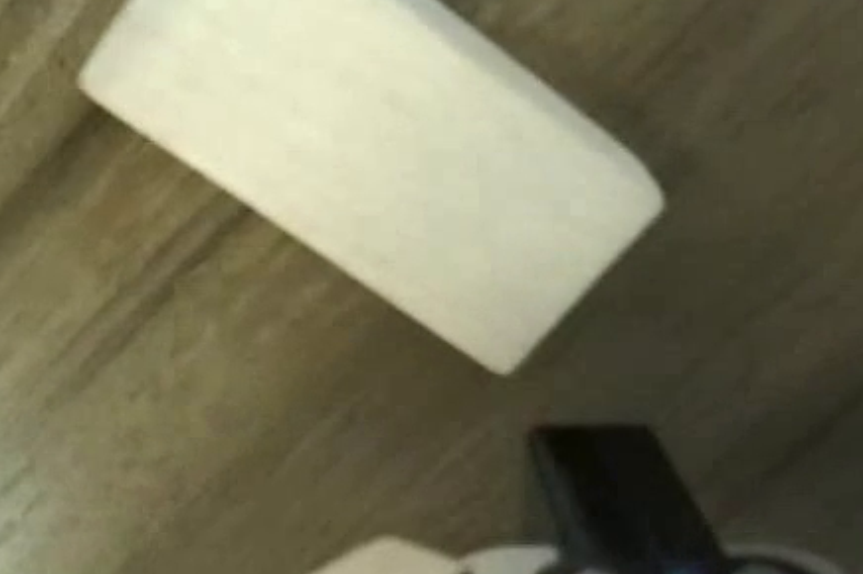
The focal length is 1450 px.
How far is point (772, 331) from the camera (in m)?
0.185
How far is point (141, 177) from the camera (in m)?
0.176
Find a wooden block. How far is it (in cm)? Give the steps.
Position in the image: (289, 68)
Edge pixels: (293, 234), (456, 17)
Span in the image = sqrt((456 - 293)^2 + (234 - 17)^2) = 271 px
Physical span: about 3.0 cm
Depth = focal length * physical span / span in the image = 1450 * 3.0 / 271 = 16.1 cm
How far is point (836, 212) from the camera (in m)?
0.177
